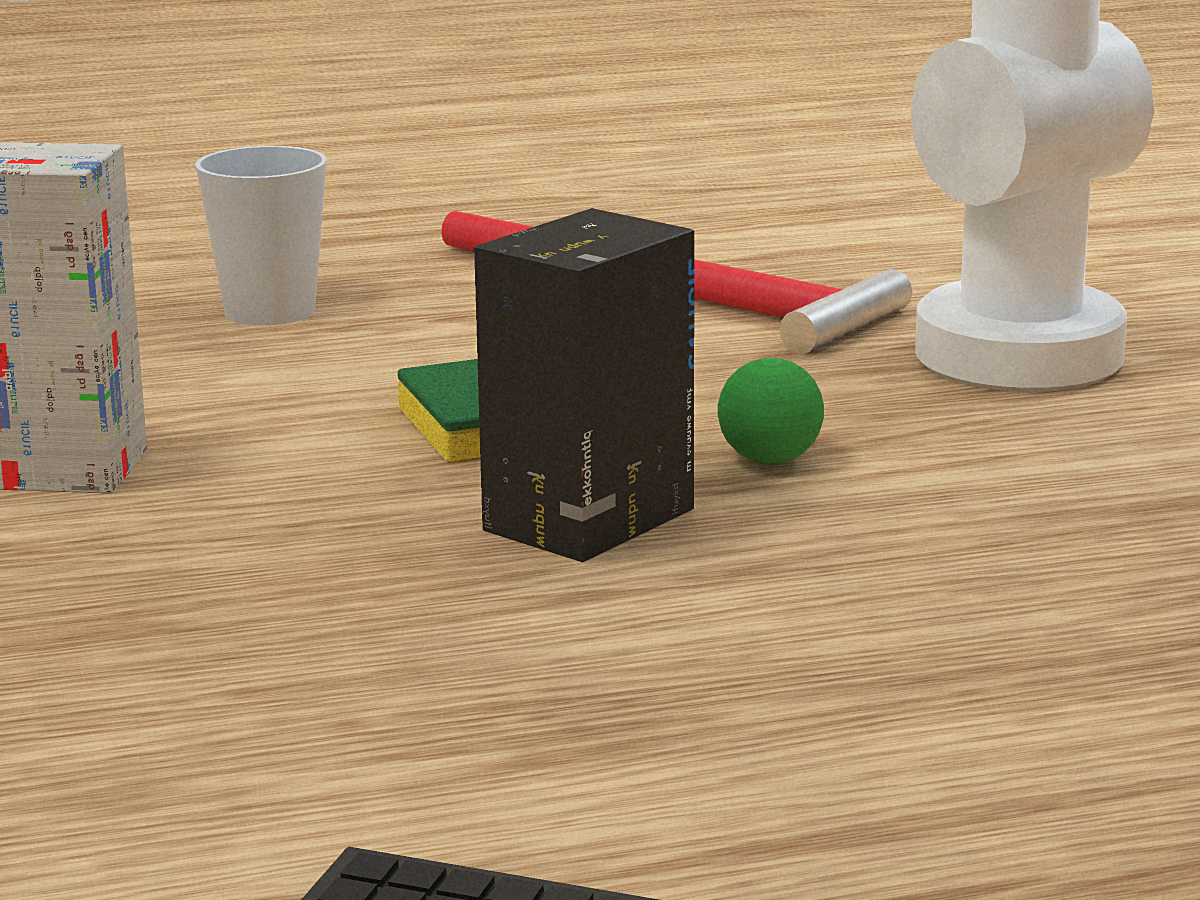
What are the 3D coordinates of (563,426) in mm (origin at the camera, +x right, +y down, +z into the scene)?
(-17, -11, 1202)

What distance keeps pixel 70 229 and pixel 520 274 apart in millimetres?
241

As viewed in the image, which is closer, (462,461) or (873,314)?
(462,461)

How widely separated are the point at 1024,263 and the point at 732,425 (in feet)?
0.764

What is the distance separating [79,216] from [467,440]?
0.778 ft

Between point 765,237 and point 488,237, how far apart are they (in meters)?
0.199

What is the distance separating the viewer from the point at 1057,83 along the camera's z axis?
1.398 meters

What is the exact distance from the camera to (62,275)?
50.08 inches

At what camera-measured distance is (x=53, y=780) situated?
101.7 cm

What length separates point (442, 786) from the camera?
1009mm

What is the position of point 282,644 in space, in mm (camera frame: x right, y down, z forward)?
(-144, 88, 1137)

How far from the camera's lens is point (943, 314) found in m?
1.471

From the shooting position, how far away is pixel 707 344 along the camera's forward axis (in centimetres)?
153.5

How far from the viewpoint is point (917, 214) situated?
1.809 m

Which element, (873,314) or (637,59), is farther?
(637,59)

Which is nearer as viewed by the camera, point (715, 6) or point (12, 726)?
point (12, 726)

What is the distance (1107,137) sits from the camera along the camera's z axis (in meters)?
1.425

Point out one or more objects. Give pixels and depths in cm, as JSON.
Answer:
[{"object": "cup", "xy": [265, 229], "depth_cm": 155.0}]
